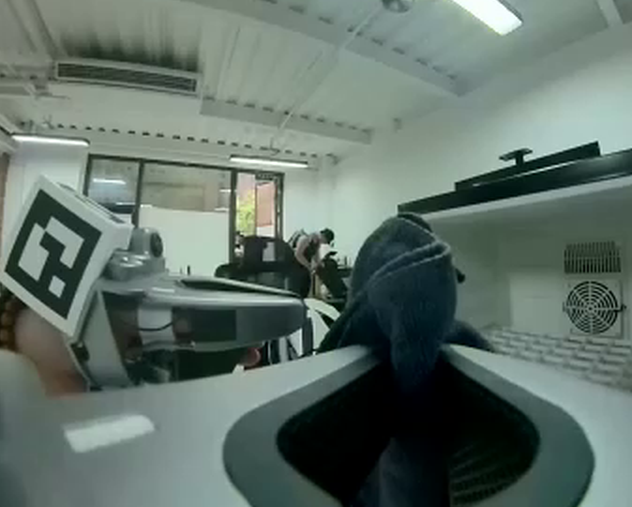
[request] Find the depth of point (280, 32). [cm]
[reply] 184 cm or so.
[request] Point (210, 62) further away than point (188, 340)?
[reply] yes
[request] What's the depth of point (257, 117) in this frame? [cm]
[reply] It's about 360 cm away.
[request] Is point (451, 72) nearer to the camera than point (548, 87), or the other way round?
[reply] Should be point (548, 87).
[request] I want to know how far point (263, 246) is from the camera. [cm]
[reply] Estimated at 147 cm.
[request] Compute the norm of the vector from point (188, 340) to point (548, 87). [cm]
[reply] About 274 cm apart.
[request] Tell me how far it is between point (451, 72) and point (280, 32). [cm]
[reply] It's about 177 cm.
